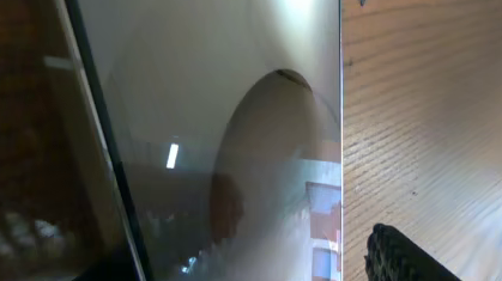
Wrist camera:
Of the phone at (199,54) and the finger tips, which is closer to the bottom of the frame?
The finger tips are nearer the bottom of the frame than the phone at (199,54).
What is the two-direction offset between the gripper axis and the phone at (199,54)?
It's 1.4 centimetres to the left and 4.5 centimetres up in the gripper's frame.
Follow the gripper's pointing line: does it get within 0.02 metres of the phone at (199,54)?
No
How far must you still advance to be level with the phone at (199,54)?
That'd be 1.2 centimetres.
